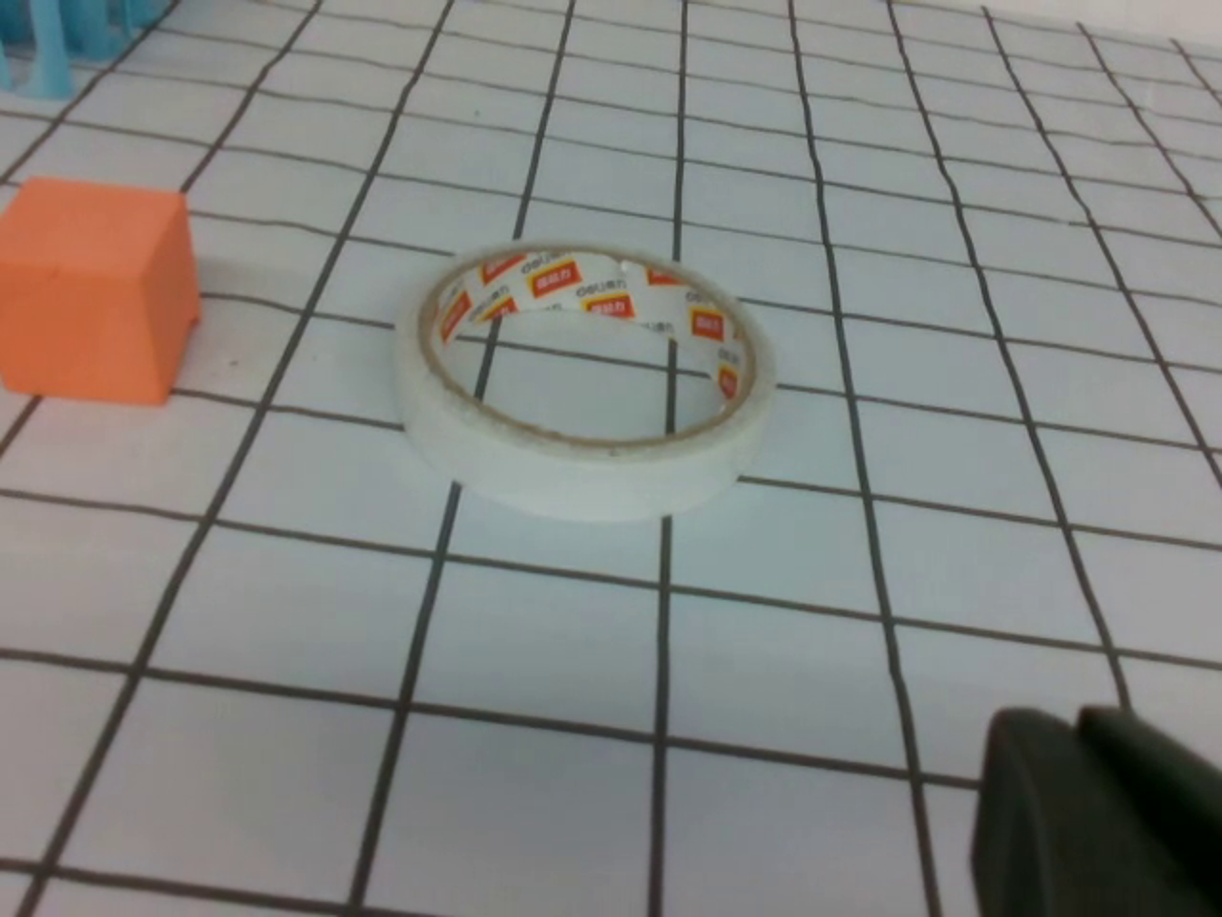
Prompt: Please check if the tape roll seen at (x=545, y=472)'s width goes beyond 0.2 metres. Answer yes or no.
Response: No.

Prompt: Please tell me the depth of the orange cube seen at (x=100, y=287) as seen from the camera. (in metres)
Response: Roughly 0.24 metres.

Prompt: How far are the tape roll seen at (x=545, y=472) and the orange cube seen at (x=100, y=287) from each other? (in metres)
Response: Roughly 0.10 metres.

